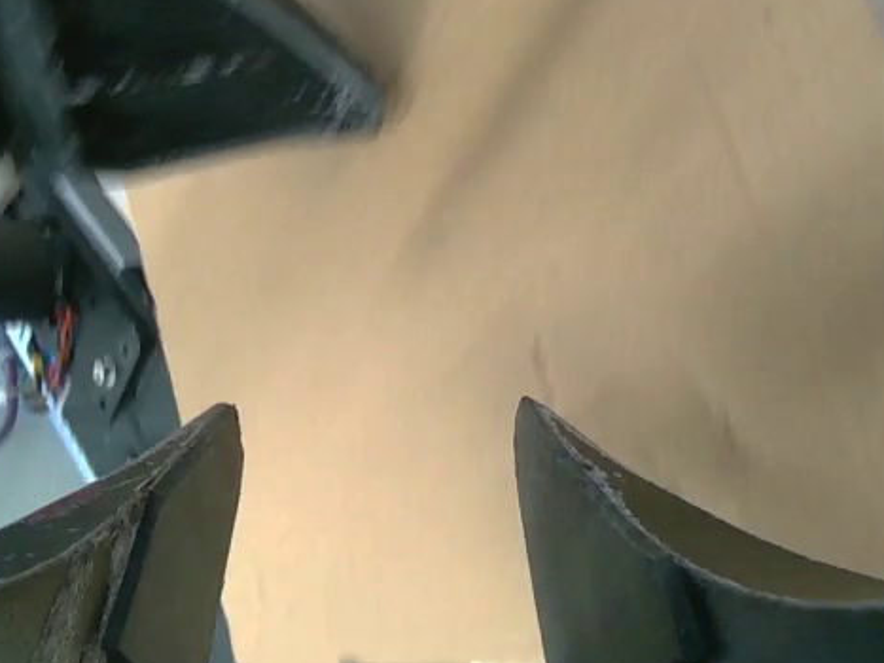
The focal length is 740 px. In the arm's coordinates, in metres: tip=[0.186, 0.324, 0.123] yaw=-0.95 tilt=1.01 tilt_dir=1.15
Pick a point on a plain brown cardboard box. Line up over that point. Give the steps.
Plain brown cardboard box: pixel (648, 205)
Spot straight below the gripper: (510, 388)
Offset right in the picture: about 0.034 m
Offset up in the picture: about 0.044 m
Picture right, in the arm's axes = (cos(yaw), sin(yaw)) = (cos(-0.95), sin(-0.95)) = (0.582, -0.813)
Picture up, in the arm's axes = (-sin(yaw), cos(yaw)) = (0.813, 0.582)
Move = offset right * picture right + offset up * picture up = 0.034 * (0.582, -0.813) + 0.044 * (0.813, 0.582) = (0.056, -0.002) m
Target = tip + move = (0.186, 0.324) + (0.056, -0.002) = (0.242, 0.322) m
Distance to move = sqrt(0.056^2 + (-0.002)^2) = 0.056 m
Lined up before the move (within 0.02 m)? 0.056 >= 0.02, so no
